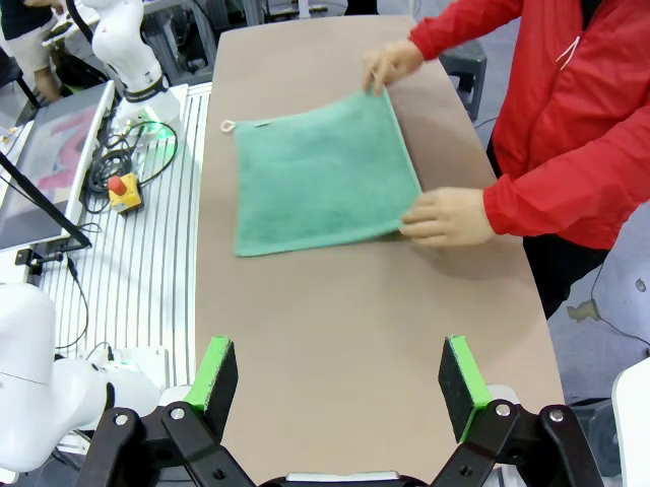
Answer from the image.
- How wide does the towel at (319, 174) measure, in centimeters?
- 34.7 cm.
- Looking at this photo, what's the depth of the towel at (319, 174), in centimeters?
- 70.5 cm.
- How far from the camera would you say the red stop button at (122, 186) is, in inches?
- 31.1 in.
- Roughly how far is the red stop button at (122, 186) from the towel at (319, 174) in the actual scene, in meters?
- 0.489 m.
